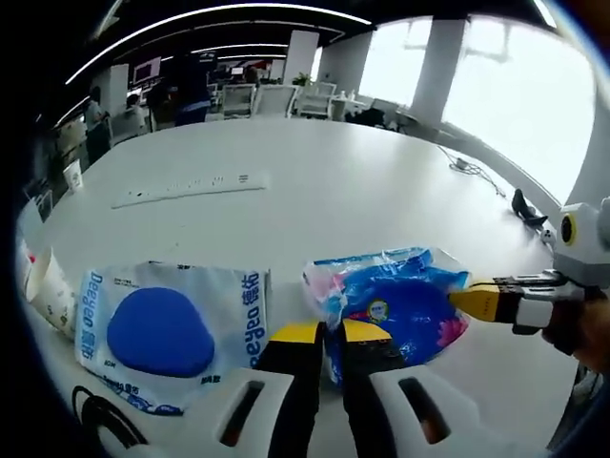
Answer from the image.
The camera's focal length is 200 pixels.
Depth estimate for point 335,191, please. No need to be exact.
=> around 0.3 meters
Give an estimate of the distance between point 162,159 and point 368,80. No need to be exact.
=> around 4.1 meters
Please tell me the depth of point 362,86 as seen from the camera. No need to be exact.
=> around 3.2 meters
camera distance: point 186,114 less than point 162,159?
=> nope
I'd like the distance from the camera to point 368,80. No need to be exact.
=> around 3.0 meters
